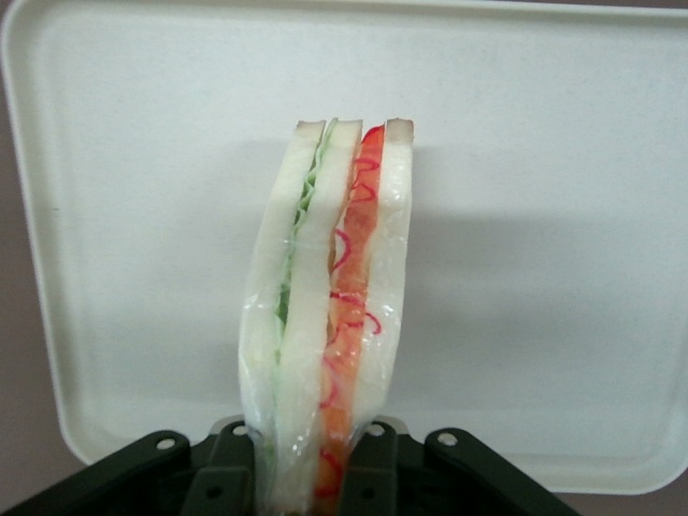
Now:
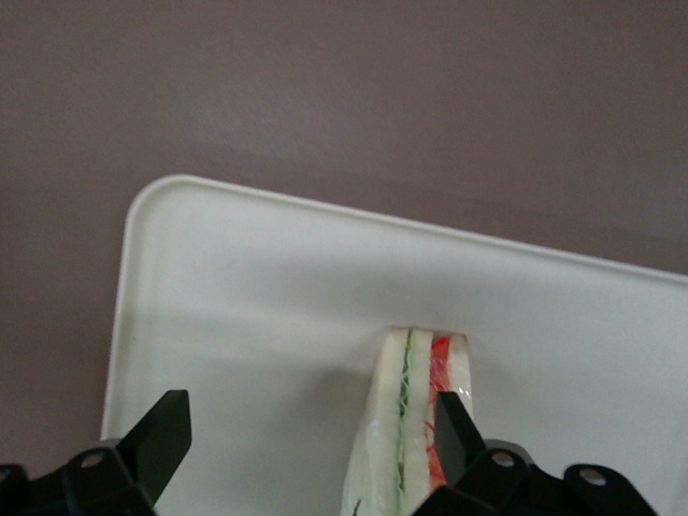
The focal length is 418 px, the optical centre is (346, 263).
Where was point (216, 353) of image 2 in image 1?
[152, 211]
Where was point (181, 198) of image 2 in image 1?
[63, 21]
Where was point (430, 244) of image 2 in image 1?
[374, 30]
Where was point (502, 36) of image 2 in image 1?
out of view
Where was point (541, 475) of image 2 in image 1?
on the gripper
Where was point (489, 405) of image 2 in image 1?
[474, 222]
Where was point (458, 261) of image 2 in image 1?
[411, 47]
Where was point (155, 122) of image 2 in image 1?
out of view
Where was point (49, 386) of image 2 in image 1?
out of view
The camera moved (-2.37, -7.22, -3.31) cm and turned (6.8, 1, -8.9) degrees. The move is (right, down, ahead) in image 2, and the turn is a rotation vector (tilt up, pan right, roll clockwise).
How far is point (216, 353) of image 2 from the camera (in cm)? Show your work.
Match in image 1: (152, 211)
Lens distortion: small
Corrected for the turn = (152, 211) rotated by (-6.8, -1, 8.9) degrees = (152, 231)
Disparity in y = 231 - 353 = -122 px
Pixels from centre = 231 - 263 = -32 px
Depth = (focal length * move down - pixels from centre * move ahead) / disparity = (418 * (-7.22) - (-32) * (-3.31)) / (-122) = (-3017.96 - 105.92) / (-122) = -3123.88 / (-122) = 25.6 cm
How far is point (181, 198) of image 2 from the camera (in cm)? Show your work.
Match in image 1: (63, 21)
Lens distortion: small
Corrected for the turn = (63, 21) rotated by (-6.8, -1, 8.9) degrees = (106, 43)
Disparity in y = 43 - 198 = -155 px
Pixels from centre = 43 - 263 = -220 px
Depth = (focal length * move down - pixels from centre * move ahead) / disparity = (418 * (-7.22) - (-220) * (-3.31)) / (-155) = (-3017.96 - 728.2) / (-155) = -3746.16 / (-155) = 24.2 cm
